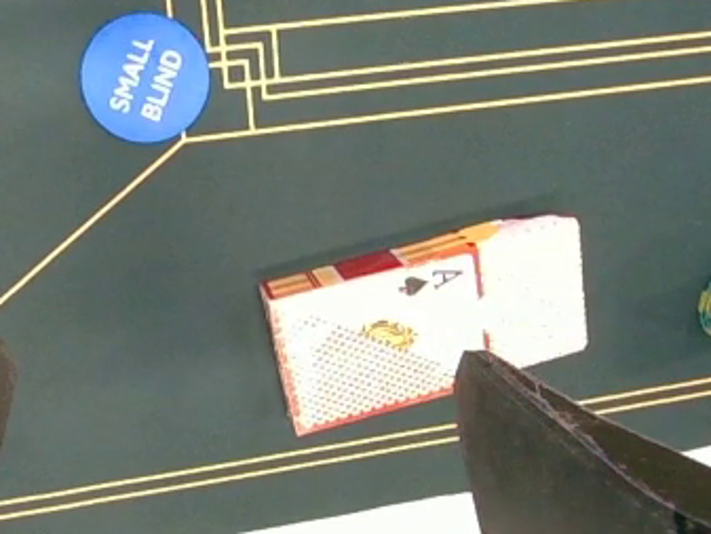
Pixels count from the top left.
width of the blue disc at (144,74)? 4.8 centimetres
Please report the distance between the lens and the blue disc at (144,74). 31.3 centimetres
